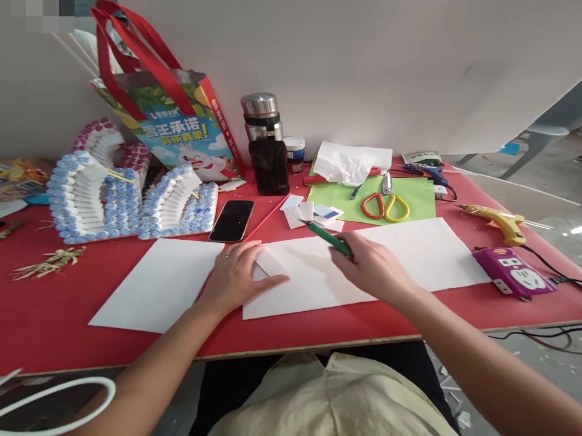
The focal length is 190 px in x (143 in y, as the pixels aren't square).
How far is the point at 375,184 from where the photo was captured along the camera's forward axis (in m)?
0.49

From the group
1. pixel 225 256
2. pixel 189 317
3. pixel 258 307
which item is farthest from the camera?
pixel 225 256

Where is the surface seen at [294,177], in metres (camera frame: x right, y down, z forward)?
(0.013, -0.157, 0.545)

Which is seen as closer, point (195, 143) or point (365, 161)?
point (195, 143)

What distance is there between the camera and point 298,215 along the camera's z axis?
1.401 feet

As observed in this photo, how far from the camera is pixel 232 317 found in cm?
29.1

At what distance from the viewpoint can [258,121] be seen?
0.38 m

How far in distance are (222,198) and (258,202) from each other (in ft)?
0.33

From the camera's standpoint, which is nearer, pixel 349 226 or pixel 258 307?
pixel 258 307

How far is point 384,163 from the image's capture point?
0.50 metres

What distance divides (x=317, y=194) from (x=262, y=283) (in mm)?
308

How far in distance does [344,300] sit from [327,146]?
0.48 meters

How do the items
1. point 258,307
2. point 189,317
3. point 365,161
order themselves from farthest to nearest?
1. point 365,161
2. point 258,307
3. point 189,317

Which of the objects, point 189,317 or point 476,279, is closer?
point 189,317

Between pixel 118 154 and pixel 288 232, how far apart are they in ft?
1.60

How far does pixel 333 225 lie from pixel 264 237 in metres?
0.15

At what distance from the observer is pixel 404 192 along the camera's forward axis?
1.505 feet

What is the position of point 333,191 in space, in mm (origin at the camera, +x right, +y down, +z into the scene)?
(112, -90, 487)

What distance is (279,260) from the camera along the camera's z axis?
356mm

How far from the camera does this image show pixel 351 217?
42.0cm

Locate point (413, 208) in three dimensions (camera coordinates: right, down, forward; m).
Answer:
(0.289, -0.028, 0.428)

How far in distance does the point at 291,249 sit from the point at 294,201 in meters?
0.17

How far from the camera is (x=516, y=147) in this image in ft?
4.29
